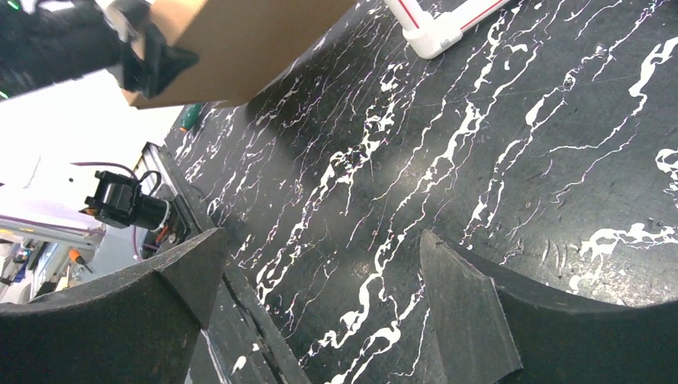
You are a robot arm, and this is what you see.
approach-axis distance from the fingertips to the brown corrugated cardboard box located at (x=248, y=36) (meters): 0.368
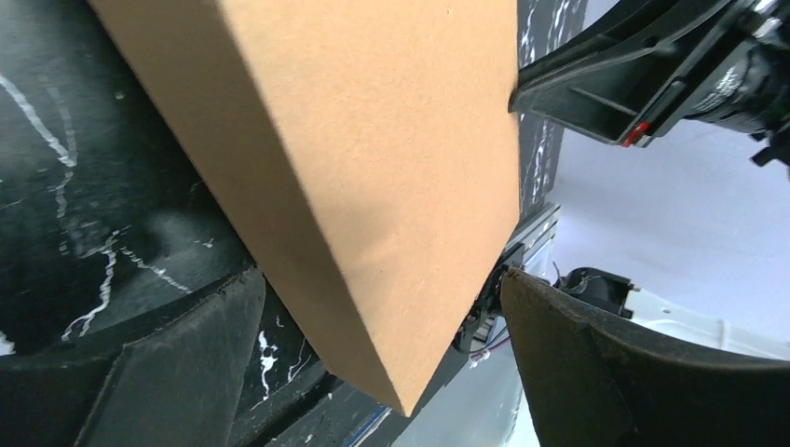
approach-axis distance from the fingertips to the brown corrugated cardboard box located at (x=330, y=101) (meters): 0.024
